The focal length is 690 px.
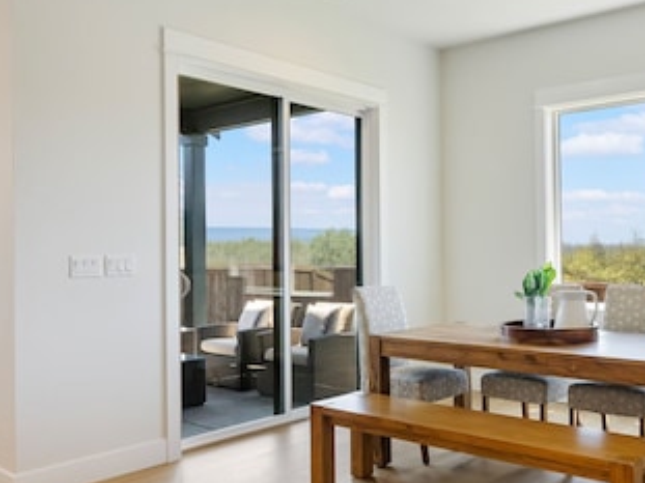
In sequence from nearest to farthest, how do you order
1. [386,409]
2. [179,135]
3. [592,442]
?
[592,442]
[386,409]
[179,135]

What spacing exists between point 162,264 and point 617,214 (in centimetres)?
316

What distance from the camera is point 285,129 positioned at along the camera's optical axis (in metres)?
4.76

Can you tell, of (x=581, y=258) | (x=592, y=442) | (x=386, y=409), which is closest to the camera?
(x=592, y=442)

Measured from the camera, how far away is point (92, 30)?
3777mm

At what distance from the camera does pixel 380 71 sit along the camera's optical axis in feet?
17.5

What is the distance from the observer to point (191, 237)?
427 cm

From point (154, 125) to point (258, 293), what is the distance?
1.26 m

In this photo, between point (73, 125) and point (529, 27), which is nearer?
point (73, 125)

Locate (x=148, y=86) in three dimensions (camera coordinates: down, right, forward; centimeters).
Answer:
(-85, -92, 398)

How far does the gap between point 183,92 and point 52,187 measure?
1004 millimetres

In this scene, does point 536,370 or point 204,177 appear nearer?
point 536,370

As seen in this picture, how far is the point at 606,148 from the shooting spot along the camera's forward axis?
4.87m

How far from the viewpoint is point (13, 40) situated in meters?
3.54

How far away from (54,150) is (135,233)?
579 mm

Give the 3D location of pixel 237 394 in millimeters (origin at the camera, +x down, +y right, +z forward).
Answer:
(990, -520, 4565)

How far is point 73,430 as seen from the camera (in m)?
3.68

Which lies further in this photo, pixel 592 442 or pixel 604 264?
pixel 604 264

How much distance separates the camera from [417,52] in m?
5.67

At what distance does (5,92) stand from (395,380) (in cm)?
245

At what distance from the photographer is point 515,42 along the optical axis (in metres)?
5.32

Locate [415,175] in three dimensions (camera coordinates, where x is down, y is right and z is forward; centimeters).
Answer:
(-55, 78, 560)

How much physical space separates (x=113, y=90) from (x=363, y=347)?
1.91 metres
